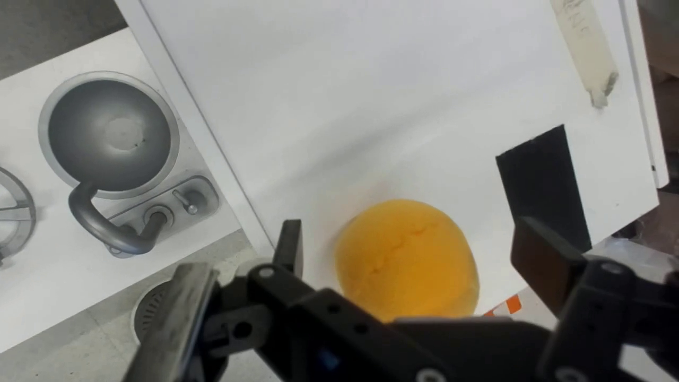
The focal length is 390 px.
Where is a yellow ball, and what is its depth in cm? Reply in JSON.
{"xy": [404, 259], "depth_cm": 16.2}
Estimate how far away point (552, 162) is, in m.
0.238
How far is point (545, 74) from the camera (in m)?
0.224
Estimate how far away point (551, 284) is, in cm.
13.5
